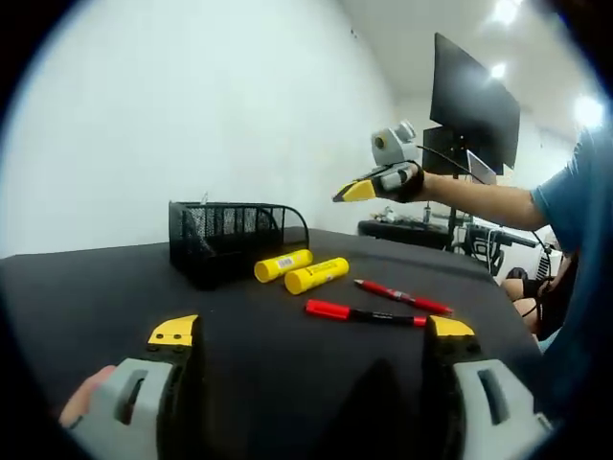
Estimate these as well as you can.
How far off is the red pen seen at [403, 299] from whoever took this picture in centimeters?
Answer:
22.7
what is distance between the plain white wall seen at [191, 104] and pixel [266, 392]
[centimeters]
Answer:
58.6
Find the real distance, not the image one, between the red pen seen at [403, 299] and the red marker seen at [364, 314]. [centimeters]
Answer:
7.5
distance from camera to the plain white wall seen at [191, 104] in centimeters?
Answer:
38.2
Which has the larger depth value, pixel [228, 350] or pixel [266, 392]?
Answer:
pixel [228, 350]
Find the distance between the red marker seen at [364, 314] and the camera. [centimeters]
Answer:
18.8
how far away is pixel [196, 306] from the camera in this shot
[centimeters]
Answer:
17.5
